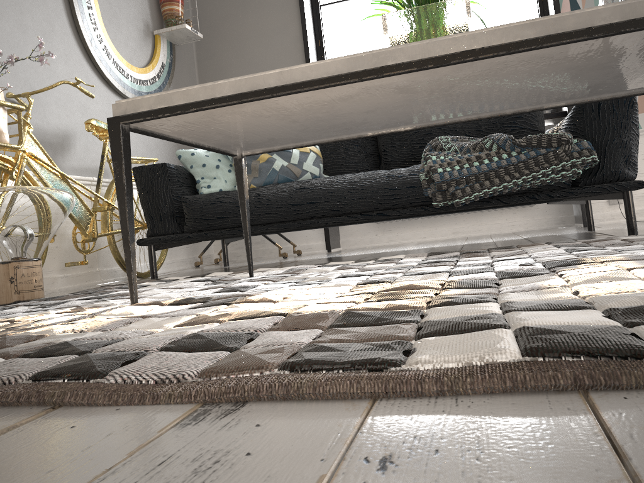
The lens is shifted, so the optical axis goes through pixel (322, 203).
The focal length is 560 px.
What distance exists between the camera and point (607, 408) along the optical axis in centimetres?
38

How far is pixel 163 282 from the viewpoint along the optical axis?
2.21 m

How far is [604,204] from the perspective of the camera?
3.71 meters

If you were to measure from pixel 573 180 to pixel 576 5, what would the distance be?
2065mm

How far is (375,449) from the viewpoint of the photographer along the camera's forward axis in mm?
350

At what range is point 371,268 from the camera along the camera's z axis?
173 centimetres

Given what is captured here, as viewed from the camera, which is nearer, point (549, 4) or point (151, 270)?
point (151, 270)

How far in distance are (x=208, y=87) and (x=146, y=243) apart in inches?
64.7

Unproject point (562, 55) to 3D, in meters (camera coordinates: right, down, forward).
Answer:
(0.50, -0.31, 1.17)

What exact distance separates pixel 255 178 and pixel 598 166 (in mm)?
1545

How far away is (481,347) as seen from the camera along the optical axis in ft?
1.60

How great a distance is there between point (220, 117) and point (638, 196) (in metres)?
3.25

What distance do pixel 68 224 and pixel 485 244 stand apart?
216 centimetres

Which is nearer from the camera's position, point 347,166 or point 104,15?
point 347,166

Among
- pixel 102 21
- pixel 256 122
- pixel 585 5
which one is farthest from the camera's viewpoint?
pixel 585 5

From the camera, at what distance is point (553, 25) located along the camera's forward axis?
3.48 ft

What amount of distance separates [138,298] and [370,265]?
748 mm

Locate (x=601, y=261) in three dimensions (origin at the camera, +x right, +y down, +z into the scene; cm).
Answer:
(56, 12, 112)

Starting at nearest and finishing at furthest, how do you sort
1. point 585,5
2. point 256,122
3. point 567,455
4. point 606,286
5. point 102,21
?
point 567,455 < point 606,286 < point 256,122 < point 102,21 < point 585,5

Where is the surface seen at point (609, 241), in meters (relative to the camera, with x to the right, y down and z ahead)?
(0.91, 0.12, 1.76)

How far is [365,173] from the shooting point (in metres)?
2.55

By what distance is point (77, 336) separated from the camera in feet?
2.86

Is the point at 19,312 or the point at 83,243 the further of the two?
the point at 83,243
